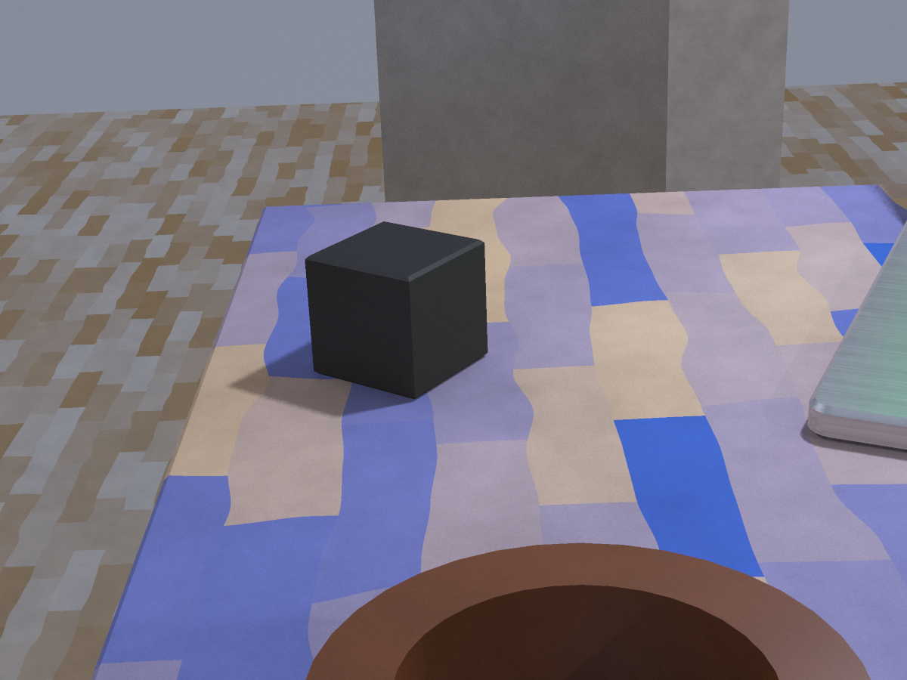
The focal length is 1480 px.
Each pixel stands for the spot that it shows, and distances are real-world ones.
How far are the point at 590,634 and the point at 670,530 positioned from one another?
0.374 feet

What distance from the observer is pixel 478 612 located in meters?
0.319

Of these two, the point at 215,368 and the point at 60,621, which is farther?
the point at 60,621

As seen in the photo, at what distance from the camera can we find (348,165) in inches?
163.09

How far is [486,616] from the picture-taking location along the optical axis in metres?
0.320

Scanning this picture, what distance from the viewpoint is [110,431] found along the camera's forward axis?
2637mm

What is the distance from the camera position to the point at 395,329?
518 mm

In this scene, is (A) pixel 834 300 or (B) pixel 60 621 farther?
(B) pixel 60 621

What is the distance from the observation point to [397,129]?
7.836ft

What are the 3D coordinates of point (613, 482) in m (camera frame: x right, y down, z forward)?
(0.050, 0.045, 0.465)

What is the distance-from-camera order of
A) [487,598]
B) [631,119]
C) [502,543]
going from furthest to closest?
[631,119], [502,543], [487,598]

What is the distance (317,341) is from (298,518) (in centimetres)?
10.7

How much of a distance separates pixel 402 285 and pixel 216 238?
10.336 feet

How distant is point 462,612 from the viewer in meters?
0.316

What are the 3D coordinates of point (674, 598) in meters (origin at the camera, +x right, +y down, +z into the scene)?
(0.047, 0.055, 0.317)

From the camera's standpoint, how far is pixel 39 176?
4.157 meters

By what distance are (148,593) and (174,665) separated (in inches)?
1.46

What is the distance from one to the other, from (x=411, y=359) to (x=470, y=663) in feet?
0.681

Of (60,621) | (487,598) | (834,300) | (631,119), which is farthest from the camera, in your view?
(631,119)

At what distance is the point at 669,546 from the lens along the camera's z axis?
428mm

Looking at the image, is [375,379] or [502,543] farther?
[375,379]

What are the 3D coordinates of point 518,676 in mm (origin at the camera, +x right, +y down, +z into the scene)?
(14, 75, 330)

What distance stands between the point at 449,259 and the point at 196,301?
274.8 cm
